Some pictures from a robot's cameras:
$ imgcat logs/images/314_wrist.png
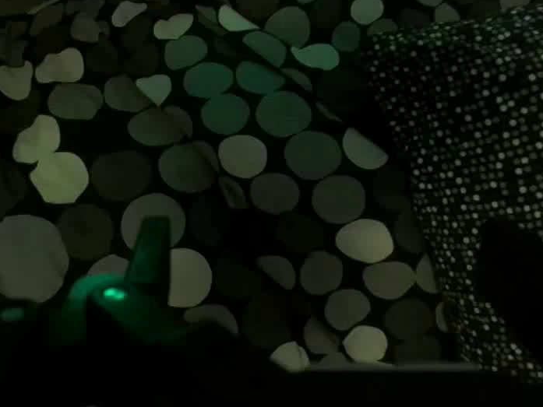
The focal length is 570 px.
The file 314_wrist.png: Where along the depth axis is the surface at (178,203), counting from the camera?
50.1 cm
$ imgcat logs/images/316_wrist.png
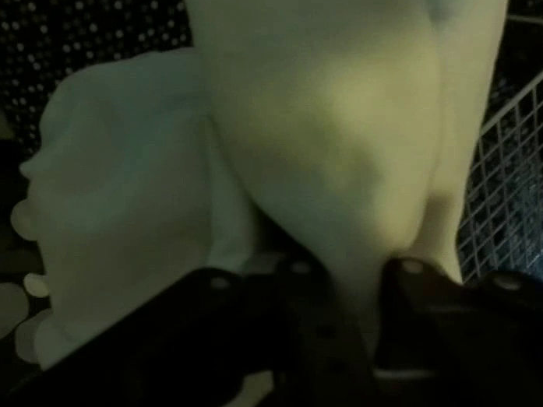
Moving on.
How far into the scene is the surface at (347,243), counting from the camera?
13.5 cm
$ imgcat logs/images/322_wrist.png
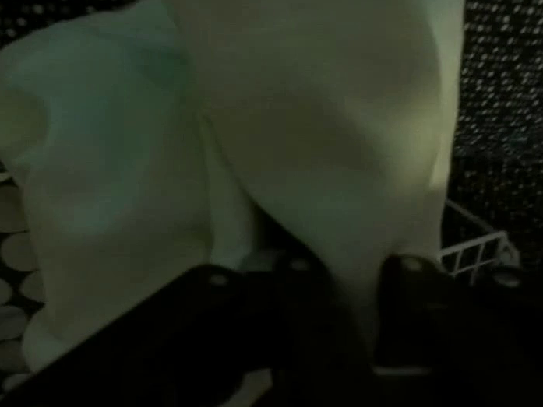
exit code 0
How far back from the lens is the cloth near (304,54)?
13.8 cm
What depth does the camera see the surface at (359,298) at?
14.1 cm
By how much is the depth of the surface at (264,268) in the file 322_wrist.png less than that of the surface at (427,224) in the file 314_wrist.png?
34.7 cm
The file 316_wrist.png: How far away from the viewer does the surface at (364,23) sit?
13.2 cm
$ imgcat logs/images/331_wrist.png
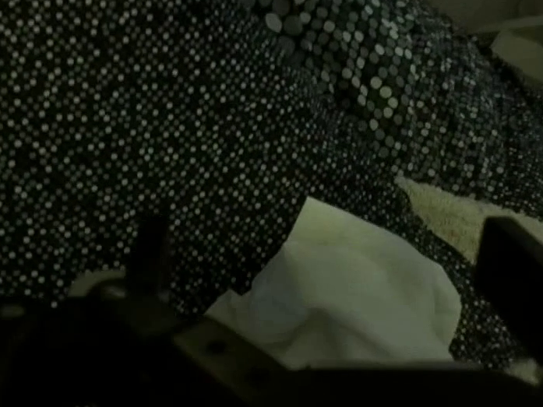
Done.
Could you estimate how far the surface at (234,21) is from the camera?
47.0 cm
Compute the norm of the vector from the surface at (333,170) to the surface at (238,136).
9.4 cm
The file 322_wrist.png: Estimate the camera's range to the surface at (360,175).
14.3 cm
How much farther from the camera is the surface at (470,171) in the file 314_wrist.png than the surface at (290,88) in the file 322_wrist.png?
31.3 cm
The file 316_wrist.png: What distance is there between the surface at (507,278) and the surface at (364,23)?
6.4 cm
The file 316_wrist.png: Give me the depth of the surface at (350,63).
13.2 cm
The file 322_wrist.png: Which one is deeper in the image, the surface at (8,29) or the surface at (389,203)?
The surface at (8,29)
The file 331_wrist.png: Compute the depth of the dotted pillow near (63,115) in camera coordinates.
40.8 cm
